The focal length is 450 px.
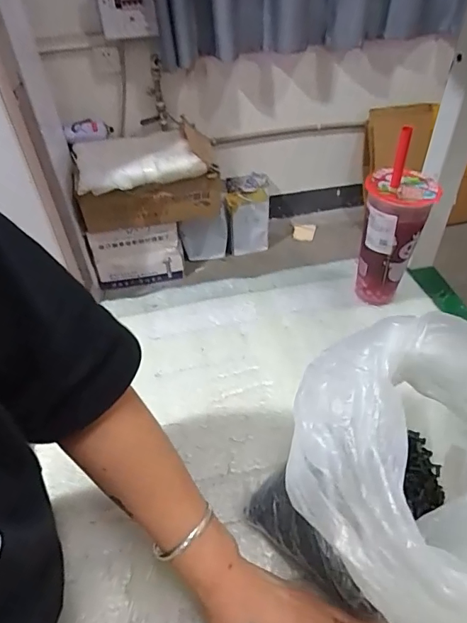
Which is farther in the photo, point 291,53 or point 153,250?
point 153,250

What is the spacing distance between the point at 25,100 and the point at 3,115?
8.2 centimetres

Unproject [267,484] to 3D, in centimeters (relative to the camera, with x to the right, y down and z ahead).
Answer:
(3.4, 17.2, 45.4)

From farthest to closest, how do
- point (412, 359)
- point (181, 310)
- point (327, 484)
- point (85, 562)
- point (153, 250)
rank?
point (153, 250)
point (181, 310)
point (85, 562)
point (412, 359)
point (327, 484)

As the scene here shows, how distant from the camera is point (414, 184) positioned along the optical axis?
22.41 inches

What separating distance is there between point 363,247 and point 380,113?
5.060 ft

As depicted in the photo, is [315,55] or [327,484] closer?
[327,484]

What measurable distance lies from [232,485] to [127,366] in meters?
0.209

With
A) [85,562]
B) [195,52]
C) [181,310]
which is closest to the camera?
[85,562]

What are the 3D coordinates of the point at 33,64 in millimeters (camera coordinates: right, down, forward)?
(-624, -772, 1407)

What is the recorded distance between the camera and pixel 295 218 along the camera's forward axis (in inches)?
83.96

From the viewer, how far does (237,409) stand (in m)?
0.543

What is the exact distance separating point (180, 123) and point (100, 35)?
38.0cm

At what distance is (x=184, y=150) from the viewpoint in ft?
5.189

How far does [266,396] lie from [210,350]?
0.335ft

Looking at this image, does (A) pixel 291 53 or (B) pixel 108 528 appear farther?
(A) pixel 291 53

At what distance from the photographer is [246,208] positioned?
72.50 inches

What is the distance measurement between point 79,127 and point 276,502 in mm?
1585

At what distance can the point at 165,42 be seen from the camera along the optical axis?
1.403 meters

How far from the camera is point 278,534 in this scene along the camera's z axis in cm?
42.4

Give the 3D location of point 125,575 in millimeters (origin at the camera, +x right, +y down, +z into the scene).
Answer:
(-100, 245, 428)

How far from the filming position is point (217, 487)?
47.4 cm

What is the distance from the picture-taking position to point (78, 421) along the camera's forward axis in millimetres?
328
